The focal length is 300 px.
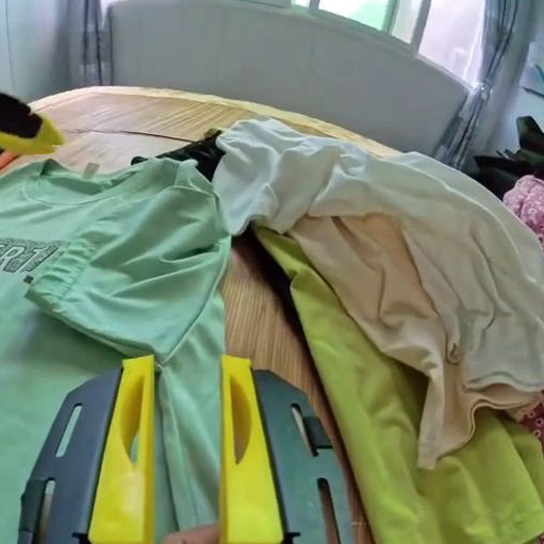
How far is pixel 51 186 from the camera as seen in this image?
1.306 ft

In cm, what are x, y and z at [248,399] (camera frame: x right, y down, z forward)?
(-0.6, 3.9, 8.7)

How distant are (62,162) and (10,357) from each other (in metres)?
0.454

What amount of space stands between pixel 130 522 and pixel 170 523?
0.124 m

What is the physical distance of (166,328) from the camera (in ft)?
0.730

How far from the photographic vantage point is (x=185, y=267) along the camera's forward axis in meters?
0.282

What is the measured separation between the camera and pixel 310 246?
0.359 meters

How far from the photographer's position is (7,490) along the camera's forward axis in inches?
3.81

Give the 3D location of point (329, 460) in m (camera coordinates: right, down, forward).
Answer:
(0.019, 0.049, 0.071)

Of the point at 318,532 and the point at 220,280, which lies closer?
the point at 318,532

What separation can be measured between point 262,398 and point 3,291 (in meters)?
0.292

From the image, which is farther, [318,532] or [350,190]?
[350,190]

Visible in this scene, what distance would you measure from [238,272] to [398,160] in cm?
22.6

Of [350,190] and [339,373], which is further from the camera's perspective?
[350,190]

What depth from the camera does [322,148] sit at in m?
0.386

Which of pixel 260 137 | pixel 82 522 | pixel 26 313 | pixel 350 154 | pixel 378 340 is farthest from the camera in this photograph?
pixel 260 137

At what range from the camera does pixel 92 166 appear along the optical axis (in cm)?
44.7

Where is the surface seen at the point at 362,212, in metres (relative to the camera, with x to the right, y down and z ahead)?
(0.104, -0.071, 0.350)

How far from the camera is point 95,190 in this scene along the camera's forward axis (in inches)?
15.55

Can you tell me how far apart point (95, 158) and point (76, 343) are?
0.454m

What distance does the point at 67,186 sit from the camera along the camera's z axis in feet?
1.321

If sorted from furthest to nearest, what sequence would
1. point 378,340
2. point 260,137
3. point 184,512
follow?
point 260,137, point 378,340, point 184,512

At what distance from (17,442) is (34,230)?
0.281 metres
